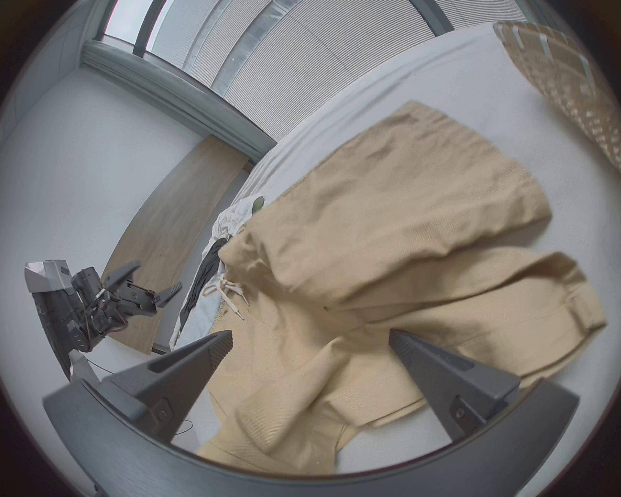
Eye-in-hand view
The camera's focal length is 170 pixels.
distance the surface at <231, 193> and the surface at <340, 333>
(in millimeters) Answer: 1296 millimeters.
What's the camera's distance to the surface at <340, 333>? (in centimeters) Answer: 11.6 centimeters.
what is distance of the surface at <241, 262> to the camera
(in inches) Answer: 7.6 inches.
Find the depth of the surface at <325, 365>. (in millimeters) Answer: 103 millimeters.
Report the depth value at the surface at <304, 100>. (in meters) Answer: 0.888 meters.
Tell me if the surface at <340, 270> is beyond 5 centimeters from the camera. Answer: Yep.
